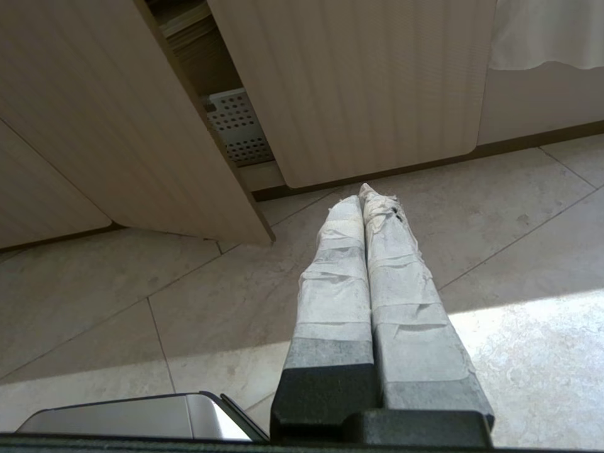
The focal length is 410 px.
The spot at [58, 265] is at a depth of 103.5 cm.
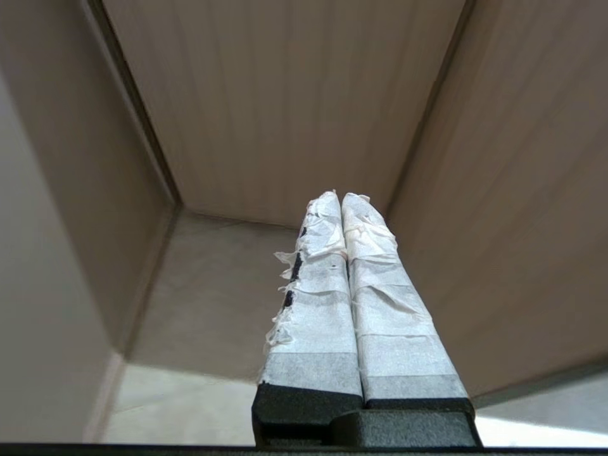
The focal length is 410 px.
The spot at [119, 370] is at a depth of 77.8 cm.
